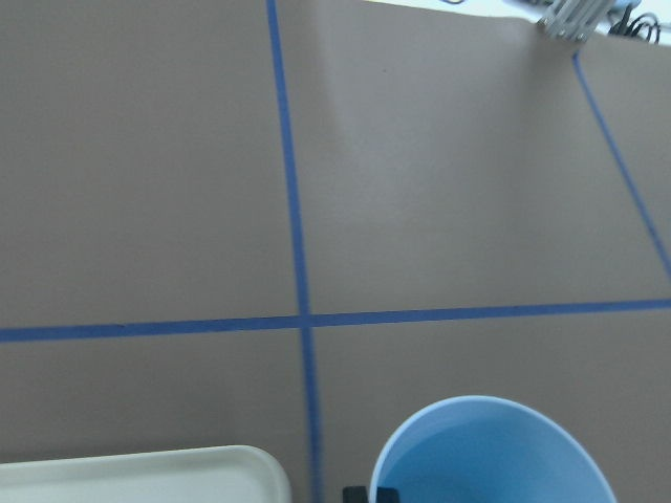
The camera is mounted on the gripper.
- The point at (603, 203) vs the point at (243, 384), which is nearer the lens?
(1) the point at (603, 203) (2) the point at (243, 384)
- (2)
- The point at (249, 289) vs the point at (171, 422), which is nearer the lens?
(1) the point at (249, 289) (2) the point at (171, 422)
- (2)
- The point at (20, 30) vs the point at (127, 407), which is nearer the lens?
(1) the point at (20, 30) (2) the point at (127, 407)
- (2)
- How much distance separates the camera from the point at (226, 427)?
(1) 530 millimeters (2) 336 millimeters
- (2)
